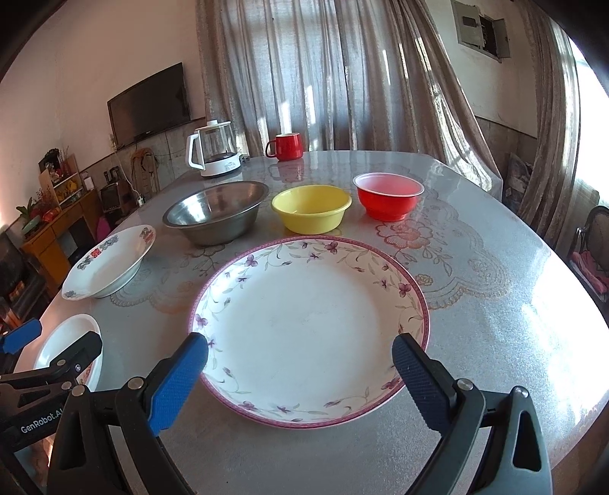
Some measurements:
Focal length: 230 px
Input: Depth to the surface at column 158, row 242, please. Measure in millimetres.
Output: It's roughly 374 mm from the lens.
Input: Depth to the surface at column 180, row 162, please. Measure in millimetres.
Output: It's roughly 1867 mm from the lens.
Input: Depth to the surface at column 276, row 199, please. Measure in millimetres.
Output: It's roughly 349 mm from the lens.
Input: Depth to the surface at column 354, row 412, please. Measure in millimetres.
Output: It's roughly 121 mm from the lens.
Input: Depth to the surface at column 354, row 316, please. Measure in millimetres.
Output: It's roughly 213 mm from the lens.
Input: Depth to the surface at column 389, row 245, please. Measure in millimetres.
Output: It's roughly 299 mm from the lens.
